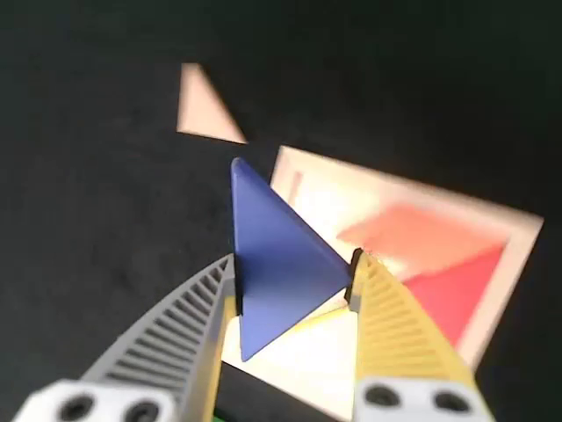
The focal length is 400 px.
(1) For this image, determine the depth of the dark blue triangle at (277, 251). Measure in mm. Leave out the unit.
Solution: 120
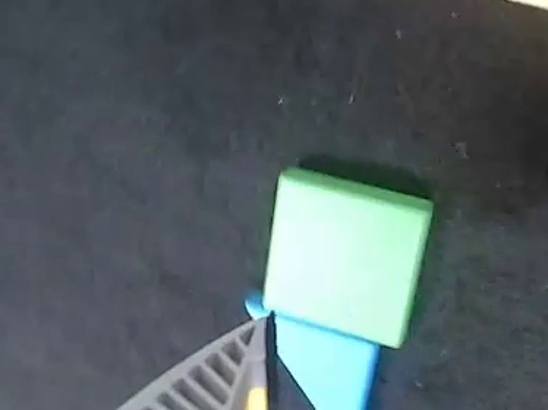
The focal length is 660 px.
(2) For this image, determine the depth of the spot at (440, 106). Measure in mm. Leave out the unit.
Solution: 146
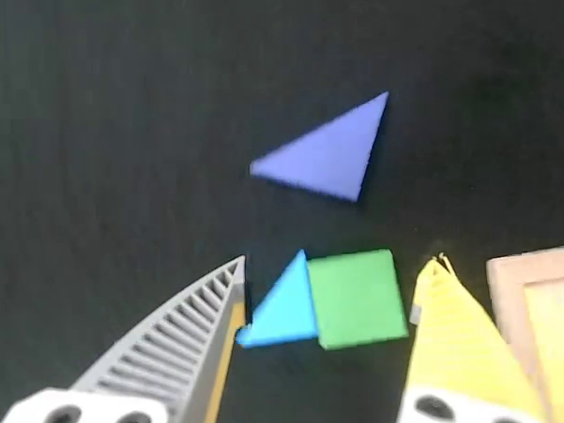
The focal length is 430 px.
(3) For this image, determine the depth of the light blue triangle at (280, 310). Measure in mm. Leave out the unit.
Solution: 173
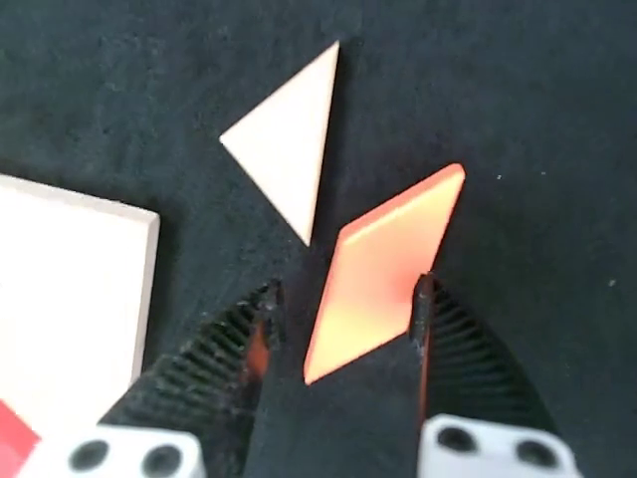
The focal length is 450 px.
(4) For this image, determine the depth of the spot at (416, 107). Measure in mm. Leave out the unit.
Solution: 116
